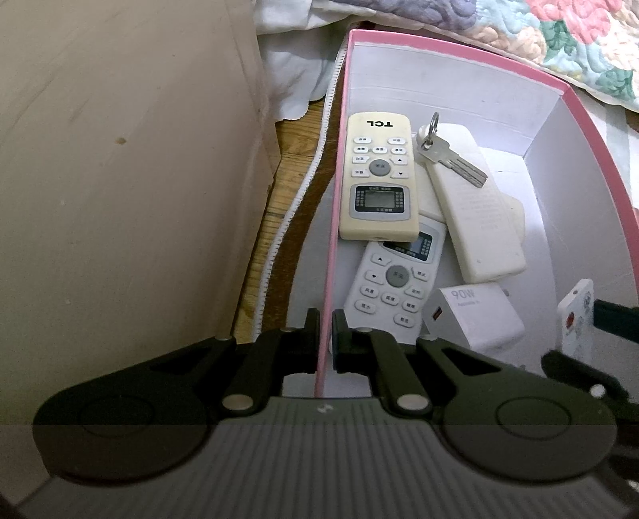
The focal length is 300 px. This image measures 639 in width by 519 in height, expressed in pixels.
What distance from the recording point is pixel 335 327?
4.28 inches

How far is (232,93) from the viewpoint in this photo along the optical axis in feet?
0.478

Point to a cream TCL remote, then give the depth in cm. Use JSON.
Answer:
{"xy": [377, 176], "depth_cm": 20.8}

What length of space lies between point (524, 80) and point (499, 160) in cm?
9.5

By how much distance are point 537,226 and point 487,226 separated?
0.094m

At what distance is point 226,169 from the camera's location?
6.30 inches

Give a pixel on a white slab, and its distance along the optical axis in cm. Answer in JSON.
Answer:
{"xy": [475, 220], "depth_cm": 19.1}

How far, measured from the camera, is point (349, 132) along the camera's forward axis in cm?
23.2

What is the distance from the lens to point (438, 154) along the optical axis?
0.698 feet

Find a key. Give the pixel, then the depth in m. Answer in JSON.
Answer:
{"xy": [451, 160], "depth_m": 0.210}

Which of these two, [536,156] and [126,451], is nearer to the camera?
[126,451]

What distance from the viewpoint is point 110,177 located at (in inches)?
2.92

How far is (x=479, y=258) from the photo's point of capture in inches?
7.07

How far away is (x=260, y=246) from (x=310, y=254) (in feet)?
0.142

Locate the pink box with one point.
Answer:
(333,224)

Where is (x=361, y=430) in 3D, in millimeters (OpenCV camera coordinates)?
(8, 37, 51)

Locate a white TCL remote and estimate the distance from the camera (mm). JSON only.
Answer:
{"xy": [395, 280], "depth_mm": 193}

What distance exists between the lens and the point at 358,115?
0.787ft

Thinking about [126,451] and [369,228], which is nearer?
[126,451]

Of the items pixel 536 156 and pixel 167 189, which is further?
pixel 536 156

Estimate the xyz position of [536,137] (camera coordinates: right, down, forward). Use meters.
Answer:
(0.221, -0.112, 0.231)

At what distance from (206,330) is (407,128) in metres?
0.215
